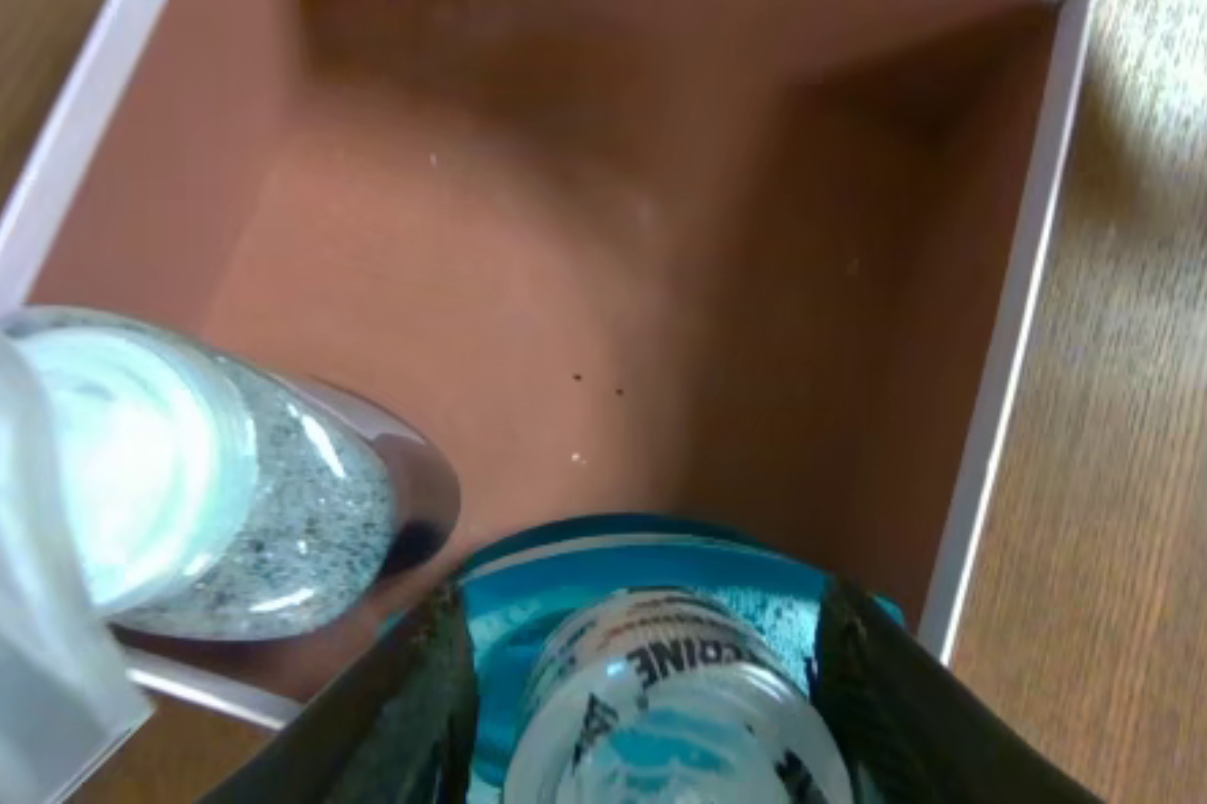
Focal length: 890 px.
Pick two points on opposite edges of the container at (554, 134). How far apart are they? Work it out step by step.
Physical size ≈ 19.6 cm
Edge pixels: (24, 174), (1011, 392)
Size in the image = sqrt((1011 - 24)^2 + (392 - 174)^2) = 1011 px
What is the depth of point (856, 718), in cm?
7.6
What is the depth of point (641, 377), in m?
0.260
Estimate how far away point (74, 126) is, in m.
0.173
